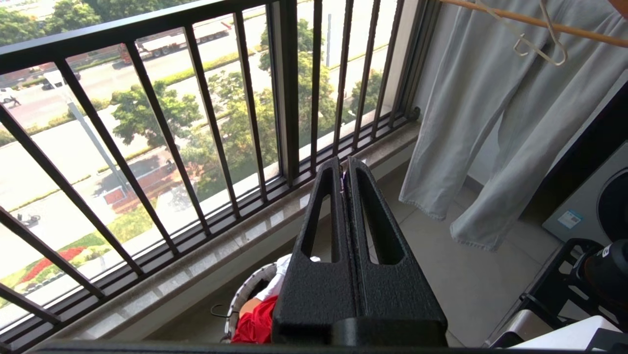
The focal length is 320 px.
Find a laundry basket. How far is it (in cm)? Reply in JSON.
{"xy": [265, 273], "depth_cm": 117.4}
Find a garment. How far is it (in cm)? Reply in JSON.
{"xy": [493, 85], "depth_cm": 84.5}
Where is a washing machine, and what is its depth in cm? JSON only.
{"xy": [589, 218], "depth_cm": 143.5}
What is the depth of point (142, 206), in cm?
101.4
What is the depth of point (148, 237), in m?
1.129
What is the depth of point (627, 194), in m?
1.268
